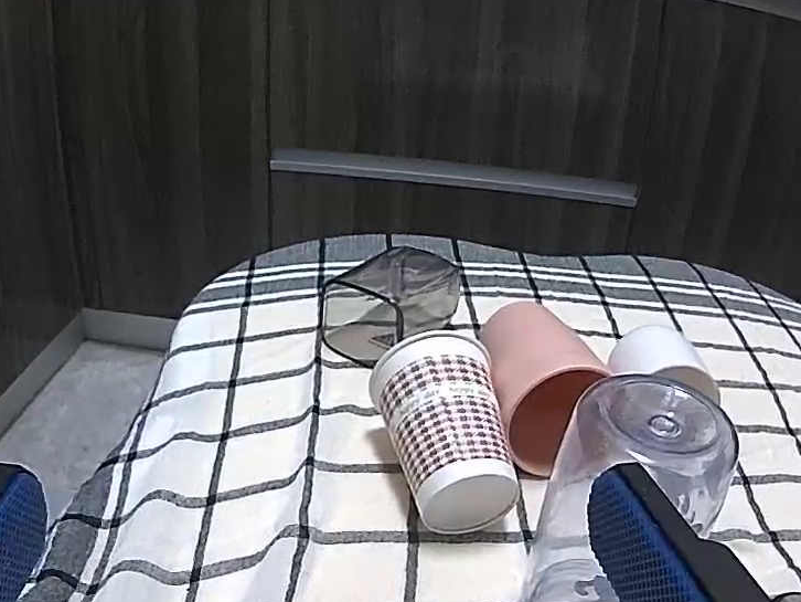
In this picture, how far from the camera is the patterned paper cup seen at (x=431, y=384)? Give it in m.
0.349 meters
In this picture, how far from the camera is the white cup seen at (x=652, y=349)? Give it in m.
0.379 meters
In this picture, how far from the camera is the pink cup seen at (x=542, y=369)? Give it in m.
0.352 meters
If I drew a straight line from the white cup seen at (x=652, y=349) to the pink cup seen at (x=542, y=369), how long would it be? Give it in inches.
3.5 inches
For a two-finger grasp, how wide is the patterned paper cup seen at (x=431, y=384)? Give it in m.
0.056 meters
